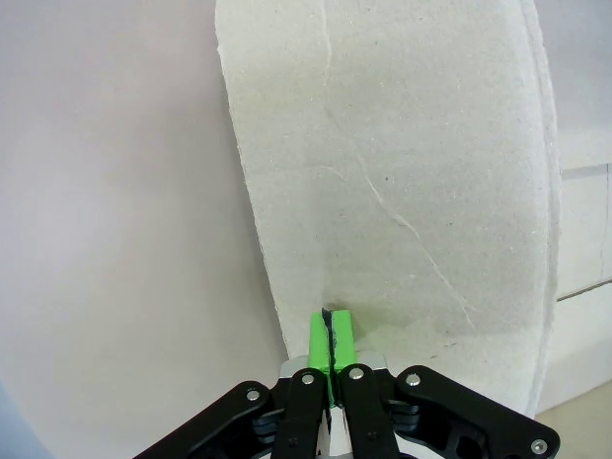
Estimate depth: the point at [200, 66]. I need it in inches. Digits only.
7.3
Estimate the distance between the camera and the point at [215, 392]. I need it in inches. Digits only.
9.8
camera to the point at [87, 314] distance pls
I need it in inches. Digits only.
9.3
